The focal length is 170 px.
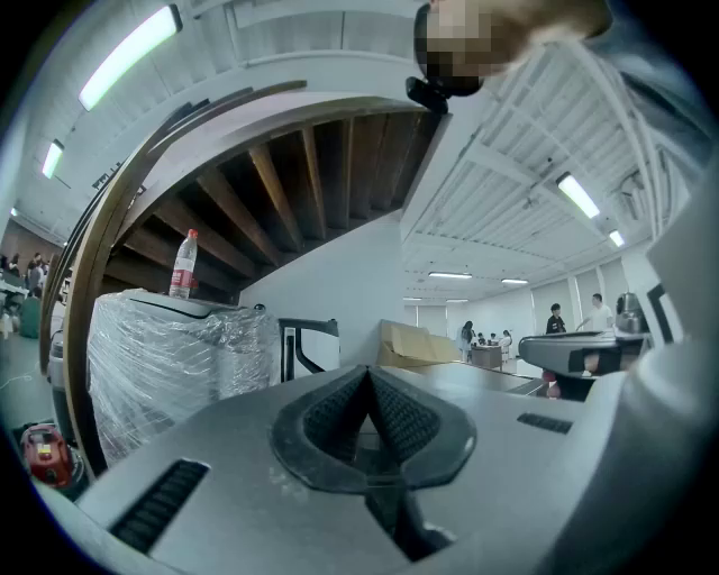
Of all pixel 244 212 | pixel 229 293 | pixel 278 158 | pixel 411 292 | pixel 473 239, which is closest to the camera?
pixel 278 158

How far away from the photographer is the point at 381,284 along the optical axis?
5.779ft

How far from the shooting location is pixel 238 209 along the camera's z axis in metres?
0.855

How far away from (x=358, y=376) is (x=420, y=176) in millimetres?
1758

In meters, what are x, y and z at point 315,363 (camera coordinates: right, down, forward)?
(-0.302, 0.512, 1.040)

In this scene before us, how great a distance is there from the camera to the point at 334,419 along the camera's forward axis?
74mm

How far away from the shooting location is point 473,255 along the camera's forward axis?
3.101 m

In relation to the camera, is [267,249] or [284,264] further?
[284,264]

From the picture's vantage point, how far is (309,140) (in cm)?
71.8

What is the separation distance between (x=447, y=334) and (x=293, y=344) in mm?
5073

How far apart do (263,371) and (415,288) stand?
4.409 metres

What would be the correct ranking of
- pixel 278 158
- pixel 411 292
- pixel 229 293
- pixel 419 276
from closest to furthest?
pixel 278 158 → pixel 229 293 → pixel 419 276 → pixel 411 292

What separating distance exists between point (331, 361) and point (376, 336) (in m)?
0.633

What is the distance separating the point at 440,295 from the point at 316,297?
13.354 feet

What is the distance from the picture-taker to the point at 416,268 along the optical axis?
390.8 centimetres

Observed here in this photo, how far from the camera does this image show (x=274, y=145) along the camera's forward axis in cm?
68.0

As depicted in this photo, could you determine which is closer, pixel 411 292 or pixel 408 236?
pixel 408 236

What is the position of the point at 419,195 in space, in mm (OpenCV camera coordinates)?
(595, -917, 1560)

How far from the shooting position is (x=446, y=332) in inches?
193.82

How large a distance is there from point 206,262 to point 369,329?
1.559 meters

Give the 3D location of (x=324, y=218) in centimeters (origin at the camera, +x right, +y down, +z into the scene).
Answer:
(-33.9, -61.9, 147.5)

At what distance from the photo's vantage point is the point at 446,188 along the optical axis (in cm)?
141.3

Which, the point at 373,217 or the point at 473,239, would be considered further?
the point at 473,239
